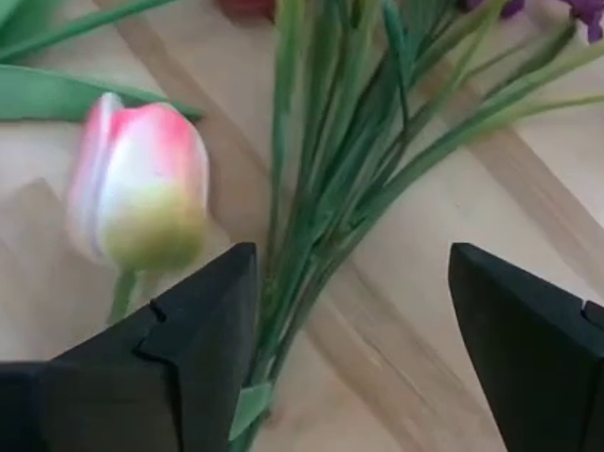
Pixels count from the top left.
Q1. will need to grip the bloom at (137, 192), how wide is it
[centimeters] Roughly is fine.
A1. 3 centimeters

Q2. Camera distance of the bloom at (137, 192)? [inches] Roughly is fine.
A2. 5 inches

